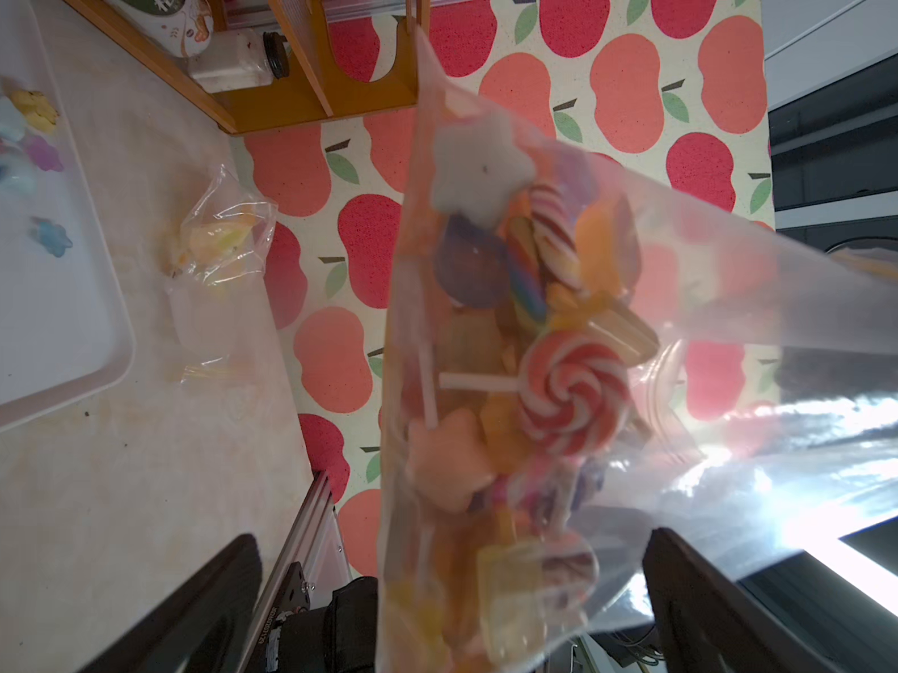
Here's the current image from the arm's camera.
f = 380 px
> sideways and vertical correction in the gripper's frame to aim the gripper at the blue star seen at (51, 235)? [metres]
left: 0.26 / up: 0.03
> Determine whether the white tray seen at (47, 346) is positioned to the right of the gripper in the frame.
no
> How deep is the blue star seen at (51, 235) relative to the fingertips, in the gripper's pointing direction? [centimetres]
19
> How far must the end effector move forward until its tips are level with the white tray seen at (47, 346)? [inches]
6
